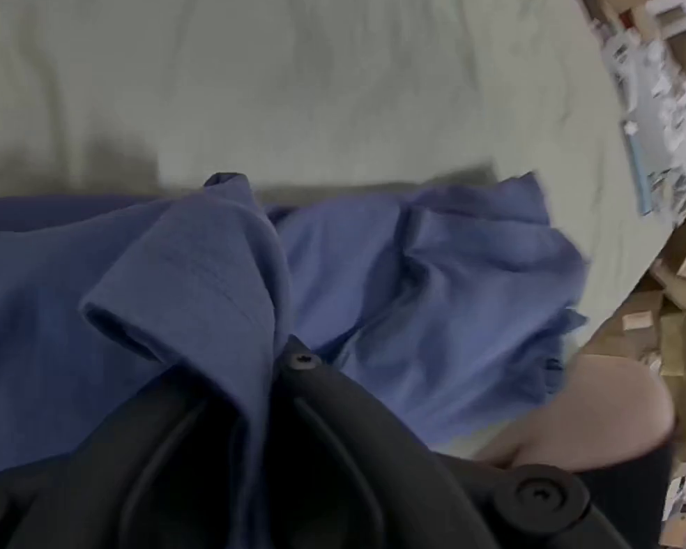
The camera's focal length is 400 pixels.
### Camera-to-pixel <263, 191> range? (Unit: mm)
Around 173 mm.

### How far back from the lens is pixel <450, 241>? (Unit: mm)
Around 208 mm.

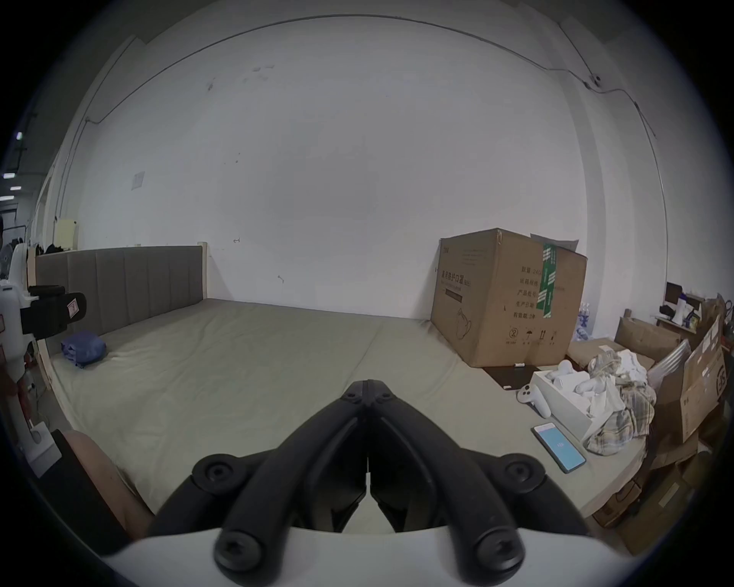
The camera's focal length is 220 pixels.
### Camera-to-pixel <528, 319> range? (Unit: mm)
Around 664 mm.

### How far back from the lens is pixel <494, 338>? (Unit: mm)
Around 682 mm.

